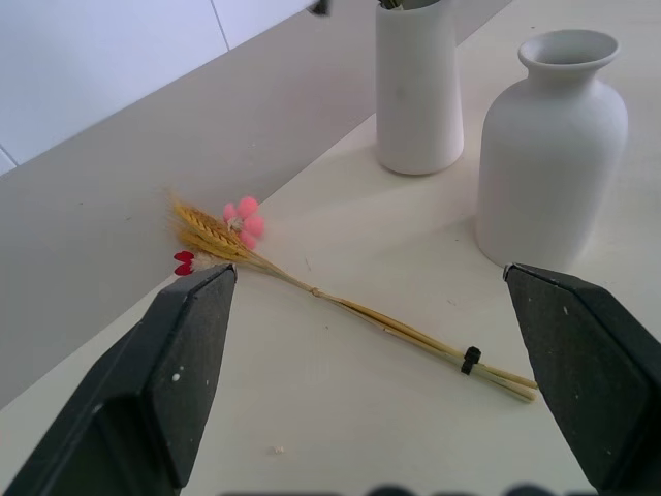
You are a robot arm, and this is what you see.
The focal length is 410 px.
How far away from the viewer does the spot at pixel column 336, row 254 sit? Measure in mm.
334mm
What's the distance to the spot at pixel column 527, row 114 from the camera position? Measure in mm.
219mm
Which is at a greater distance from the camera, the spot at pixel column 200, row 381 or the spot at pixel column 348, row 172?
the spot at pixel column 348, row 172
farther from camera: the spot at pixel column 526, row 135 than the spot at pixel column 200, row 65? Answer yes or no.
no
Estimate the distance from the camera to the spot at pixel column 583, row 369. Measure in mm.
72mm
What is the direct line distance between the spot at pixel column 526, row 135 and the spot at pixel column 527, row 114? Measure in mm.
12mm
